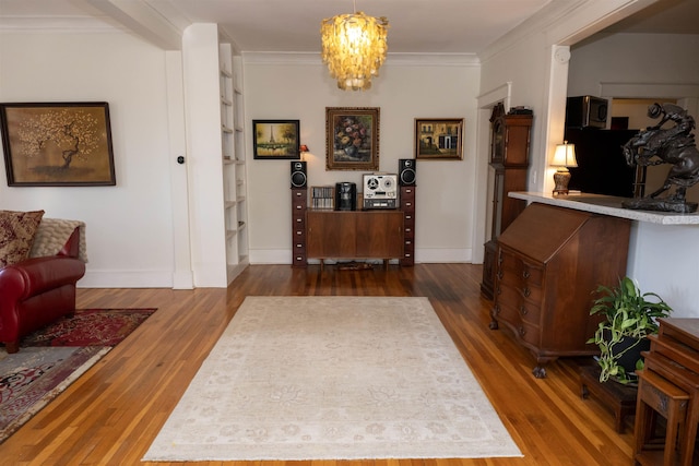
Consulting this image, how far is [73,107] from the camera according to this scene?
177 inches

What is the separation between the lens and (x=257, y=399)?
246 centimetres

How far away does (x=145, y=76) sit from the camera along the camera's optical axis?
4.53m

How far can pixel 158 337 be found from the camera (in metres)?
3.37

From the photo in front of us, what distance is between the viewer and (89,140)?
4.57m

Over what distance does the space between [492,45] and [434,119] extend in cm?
109

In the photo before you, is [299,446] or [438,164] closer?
[299,446]

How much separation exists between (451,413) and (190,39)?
4127mm

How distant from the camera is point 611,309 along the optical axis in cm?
236

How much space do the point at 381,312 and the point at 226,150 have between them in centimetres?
259

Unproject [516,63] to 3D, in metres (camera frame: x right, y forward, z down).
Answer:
(1.68, 4.52, -1.71)

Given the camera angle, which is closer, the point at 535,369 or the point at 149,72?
the point at 535,369

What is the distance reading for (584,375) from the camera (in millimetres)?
2496

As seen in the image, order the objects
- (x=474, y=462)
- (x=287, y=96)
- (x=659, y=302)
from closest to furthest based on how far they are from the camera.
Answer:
(x=474, y=462)
(x=659, y=302)
(x=287, y=96)

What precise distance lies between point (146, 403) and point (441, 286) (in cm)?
319

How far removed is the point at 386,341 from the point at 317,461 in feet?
4.57

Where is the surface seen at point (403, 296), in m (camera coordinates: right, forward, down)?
(0.54, 4.44, 0.63)

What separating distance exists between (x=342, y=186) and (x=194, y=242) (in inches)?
73.9

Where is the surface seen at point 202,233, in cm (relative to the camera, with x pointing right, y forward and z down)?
(-155, 471, 0)

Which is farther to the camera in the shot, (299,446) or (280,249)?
(280,249)

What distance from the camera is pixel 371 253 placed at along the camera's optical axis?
5496 mm

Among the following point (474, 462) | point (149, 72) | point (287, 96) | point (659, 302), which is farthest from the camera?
point (287, 96)

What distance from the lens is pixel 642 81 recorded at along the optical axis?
468 centimetres
